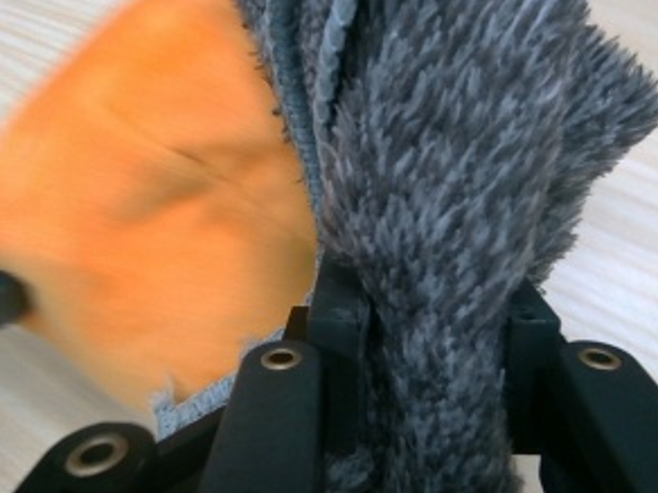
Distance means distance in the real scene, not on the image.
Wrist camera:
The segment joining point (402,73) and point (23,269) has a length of 12 centimetres.
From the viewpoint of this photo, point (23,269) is 14 centimetres away.
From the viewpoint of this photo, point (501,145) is 7 centimetres away.
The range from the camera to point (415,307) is 8 centimetres.
